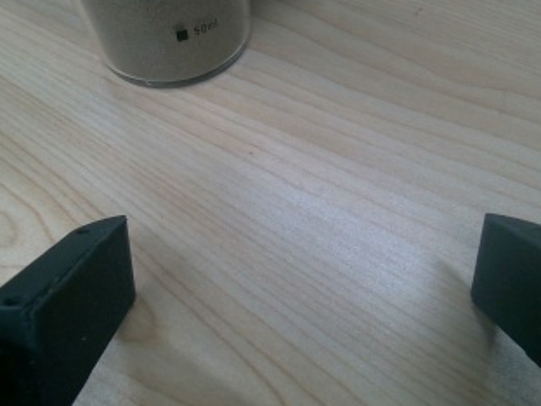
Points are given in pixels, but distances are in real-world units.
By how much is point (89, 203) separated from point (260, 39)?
110mm

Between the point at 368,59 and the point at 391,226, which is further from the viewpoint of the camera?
the point at 368,59

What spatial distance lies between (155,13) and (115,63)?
0.037 meters

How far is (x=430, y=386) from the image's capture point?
109mm

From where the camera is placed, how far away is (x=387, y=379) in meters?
0.110

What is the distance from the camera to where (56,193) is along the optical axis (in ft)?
0.461

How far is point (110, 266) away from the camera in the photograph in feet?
0.262

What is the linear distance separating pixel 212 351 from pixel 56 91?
13.4 centimetres

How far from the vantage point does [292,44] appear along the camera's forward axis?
0.588 ft

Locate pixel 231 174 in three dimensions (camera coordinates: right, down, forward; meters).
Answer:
(-0.015, -0.011, 0.145)

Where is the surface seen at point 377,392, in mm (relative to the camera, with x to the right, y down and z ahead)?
(31, 54, 108)

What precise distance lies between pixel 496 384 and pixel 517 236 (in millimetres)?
55

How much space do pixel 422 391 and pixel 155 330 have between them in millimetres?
81

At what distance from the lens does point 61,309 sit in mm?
63

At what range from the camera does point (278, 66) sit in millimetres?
172

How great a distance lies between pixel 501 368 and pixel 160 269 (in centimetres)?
10.9

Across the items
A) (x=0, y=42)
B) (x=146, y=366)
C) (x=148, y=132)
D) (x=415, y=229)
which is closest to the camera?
(x=146, y=366)

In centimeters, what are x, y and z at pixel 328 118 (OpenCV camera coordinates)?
(2.4, -3.5, 15.7)

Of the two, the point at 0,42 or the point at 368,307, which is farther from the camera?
the point at 0,42

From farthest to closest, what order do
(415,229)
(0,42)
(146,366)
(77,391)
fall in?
(0,42), (415,229), (146,366), (77,391)

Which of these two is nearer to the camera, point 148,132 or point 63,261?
point 63,261

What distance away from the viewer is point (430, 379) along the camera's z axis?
0.110 metres

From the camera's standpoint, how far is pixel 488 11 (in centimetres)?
18.9
